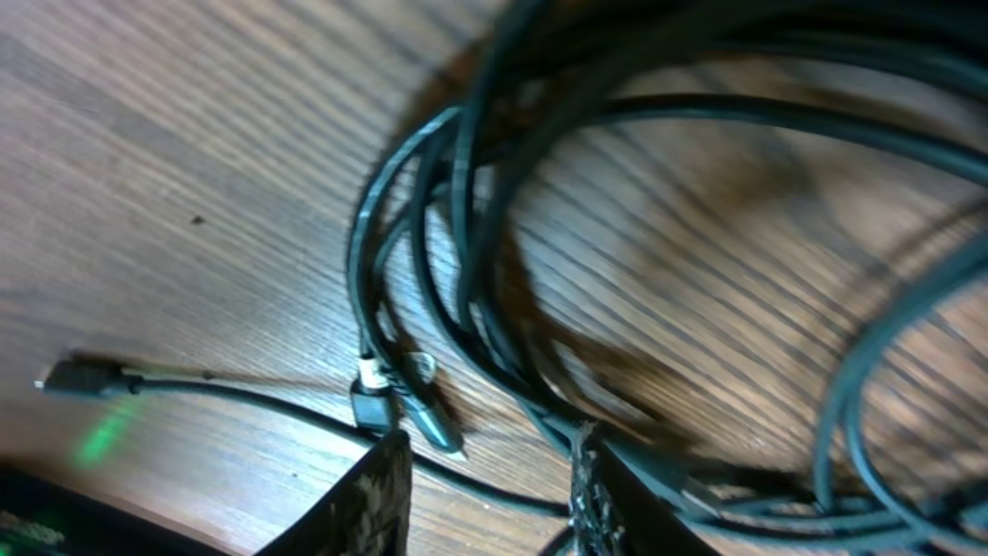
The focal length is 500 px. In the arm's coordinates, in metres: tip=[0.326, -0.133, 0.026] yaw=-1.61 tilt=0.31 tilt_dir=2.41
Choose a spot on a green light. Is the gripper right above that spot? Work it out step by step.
Green light: at (90, 454)
Spot straight below the gripper: (515, 354)
Gap right in the picture ≈ -0.215 m
Gap up in the picture ≈ -0.143 m
Picture right, in the arm's axes = (cos(yaw), sin(yaw)) = (cos(-1.61), sin(-1.61)) = (-0.039, -0.999)
Picture up, in the arm's axes = (-sin(yaw), cos(yaw)) = (0.999, -0.039)
Move = gap right × picture right + gap up × picture up = -0.215 × (-0.039, -0.999) + (-0.143) × (0.999, -0.039) = (-0.134, 0.220) m
New position = tip + move = (0.326, -0.133) + (-0.134, 0.220) = (0.192, 0.087) m
Distance to move = √((-0.134)² + 0.220²) = 0.258 m
Lined up (within 0.02 m)? 0.258 ≥ 0.02, so no
